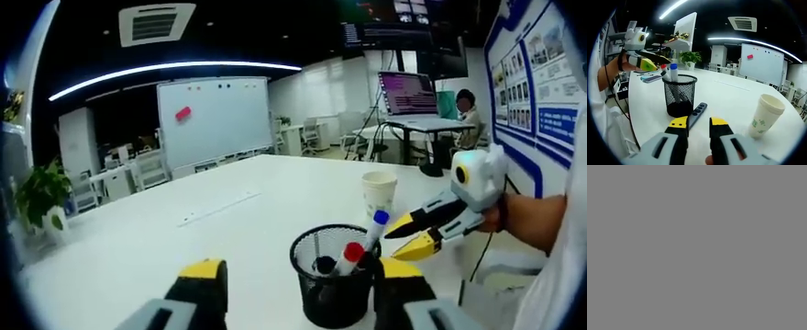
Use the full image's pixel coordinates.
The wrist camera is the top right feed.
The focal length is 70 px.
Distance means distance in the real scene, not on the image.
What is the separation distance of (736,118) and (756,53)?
1.284 metres

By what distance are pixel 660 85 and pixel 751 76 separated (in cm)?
131.9

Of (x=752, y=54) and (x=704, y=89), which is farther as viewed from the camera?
(x=752, y=54)

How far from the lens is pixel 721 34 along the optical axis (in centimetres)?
317.5

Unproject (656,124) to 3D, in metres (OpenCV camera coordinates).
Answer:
(-0.104, 0.098, 0.129)

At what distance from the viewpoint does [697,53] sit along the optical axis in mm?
1047

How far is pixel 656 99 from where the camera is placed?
23.4cm

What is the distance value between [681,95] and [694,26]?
160.8 centimetres

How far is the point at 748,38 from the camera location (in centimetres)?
267.3

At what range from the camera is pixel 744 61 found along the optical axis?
108.0 cm

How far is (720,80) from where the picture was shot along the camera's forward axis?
2.129ft

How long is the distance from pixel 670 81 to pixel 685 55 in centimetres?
95.6

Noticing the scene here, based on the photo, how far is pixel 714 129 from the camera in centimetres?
7.1

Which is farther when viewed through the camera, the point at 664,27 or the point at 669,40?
the point at 664,27

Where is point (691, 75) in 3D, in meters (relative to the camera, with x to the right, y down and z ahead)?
(-0.092, -0.078, 0.735)

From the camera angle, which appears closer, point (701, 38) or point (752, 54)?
point (752, 54)

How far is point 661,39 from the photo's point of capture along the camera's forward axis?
1.008 m
